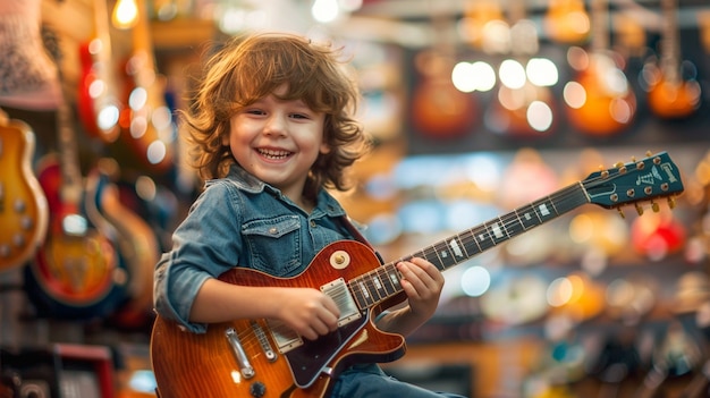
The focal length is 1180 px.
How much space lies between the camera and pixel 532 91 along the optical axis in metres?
9.52

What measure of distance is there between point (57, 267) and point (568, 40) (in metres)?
5.71

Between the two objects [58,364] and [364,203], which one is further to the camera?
[364,203]

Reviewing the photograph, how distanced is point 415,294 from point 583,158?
708cm

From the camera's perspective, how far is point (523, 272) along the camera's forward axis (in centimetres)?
973

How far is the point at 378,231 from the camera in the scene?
9.70 m

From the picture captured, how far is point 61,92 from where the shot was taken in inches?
179

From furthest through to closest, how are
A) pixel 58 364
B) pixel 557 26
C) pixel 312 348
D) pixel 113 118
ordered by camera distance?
pixel 557 26 → pixel 113 118 → pixel 58 364 → pixel 312 348

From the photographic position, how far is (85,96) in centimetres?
498

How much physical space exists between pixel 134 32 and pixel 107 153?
0.61 meters

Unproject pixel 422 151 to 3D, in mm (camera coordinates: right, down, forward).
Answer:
(566, -399, 9914)

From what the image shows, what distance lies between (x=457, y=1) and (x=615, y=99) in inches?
72.1

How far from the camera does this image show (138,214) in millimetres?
5617

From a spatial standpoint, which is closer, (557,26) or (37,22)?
(37,22)

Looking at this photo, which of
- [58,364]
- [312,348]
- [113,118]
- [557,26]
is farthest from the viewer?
[557,26]

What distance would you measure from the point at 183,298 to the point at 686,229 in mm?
7635

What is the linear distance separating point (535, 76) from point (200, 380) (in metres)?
7.44

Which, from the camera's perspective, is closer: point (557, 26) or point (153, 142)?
point (153, 142)

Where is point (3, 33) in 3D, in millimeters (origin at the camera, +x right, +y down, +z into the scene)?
(-1206, -569, 4062)

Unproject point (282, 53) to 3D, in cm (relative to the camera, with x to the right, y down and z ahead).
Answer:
(-16, -33, 267)

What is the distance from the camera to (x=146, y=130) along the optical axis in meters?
5.59

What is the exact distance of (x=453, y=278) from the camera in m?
9.80

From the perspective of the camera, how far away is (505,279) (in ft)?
32.0
